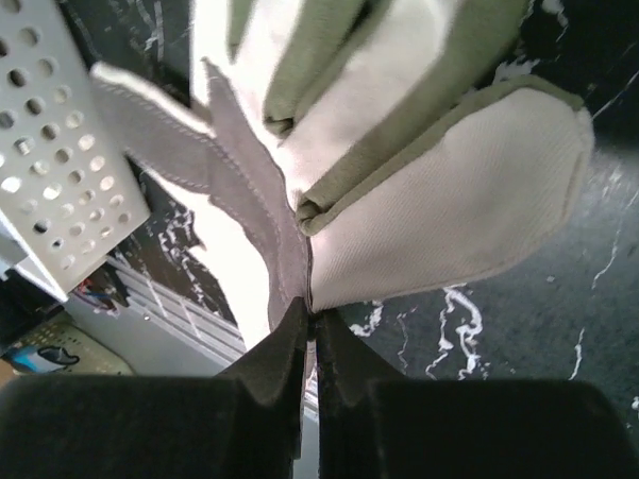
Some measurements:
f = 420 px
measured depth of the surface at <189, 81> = 197 millimeters
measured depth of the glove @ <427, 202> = 103 millimeters
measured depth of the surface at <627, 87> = 105 millimeters
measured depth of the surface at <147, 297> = 459 millimeters
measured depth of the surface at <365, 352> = 91 millimeters
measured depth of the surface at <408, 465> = 29 millimeters
